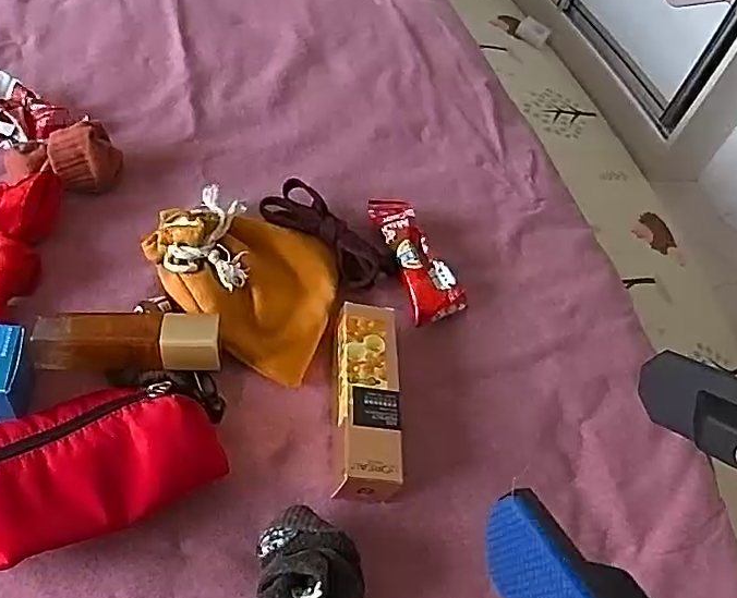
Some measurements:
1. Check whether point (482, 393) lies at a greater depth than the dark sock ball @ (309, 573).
Yes
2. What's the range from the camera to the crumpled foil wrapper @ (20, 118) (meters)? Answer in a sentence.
Seen from the camera, the crumpled foil wrapper @ (20, 118) lies at a depth of 0.465 meters.
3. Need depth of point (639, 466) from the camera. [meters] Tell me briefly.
Point (639, 466) lies at roughly 0.482 meters from the camera.
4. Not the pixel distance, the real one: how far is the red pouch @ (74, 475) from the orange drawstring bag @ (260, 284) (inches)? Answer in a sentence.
The real-world distance between the red pouch @ (74, 475) and the orange drawstring bag @ (260, 284) is approximately 7.0 inches.
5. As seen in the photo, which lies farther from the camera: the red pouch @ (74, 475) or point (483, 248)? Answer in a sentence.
From the camera's viewpoint, the farther of the red pouch @ (74, 475) and point (483, 248) is point (483, 248).
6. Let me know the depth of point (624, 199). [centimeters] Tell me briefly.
The range from the camera to point (624, 199) is 151.3 centimeters.
